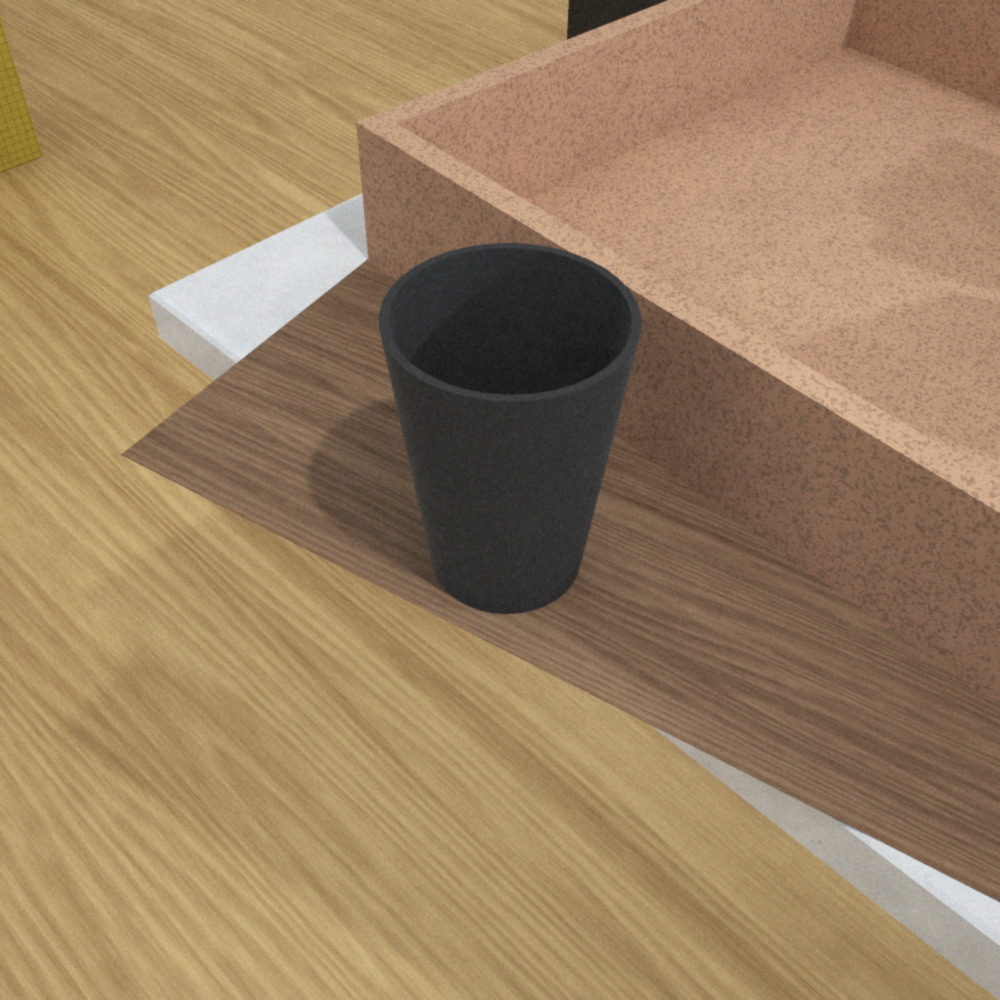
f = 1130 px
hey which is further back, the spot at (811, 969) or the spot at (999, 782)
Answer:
the spot at (811, 969)
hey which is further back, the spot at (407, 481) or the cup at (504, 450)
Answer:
the spot at (407, 481)
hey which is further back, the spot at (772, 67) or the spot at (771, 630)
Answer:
the spot at (772, 67)
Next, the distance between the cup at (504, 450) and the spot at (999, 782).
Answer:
~19.5 centimeters
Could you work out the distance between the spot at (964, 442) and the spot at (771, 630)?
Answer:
~13.9 centimeters
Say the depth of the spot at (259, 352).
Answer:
~52.4 centimeters
